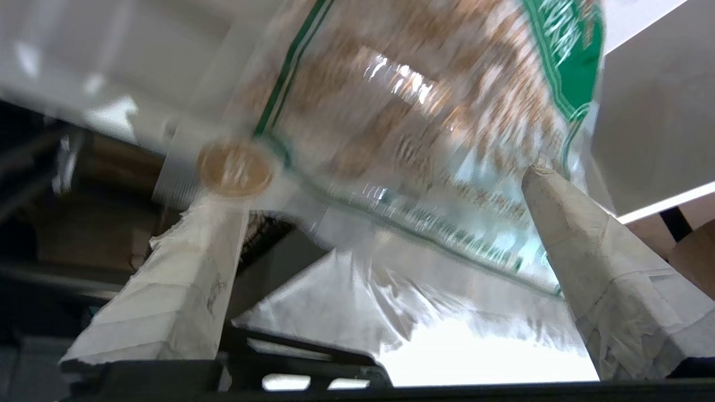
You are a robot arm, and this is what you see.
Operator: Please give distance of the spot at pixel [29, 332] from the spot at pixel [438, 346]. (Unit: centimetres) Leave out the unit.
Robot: 71.8
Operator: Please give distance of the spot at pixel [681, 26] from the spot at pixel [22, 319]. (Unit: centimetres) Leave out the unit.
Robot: 48.5
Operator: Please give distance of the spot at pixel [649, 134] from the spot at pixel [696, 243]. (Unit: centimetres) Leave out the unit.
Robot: 41.2
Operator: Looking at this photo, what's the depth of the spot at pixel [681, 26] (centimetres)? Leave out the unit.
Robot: 28.5
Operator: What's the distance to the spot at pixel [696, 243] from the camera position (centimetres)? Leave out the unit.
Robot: 54.9
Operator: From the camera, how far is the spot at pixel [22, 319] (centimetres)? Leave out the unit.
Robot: 18.6
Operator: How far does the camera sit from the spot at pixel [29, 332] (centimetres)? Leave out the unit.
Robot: 18.0
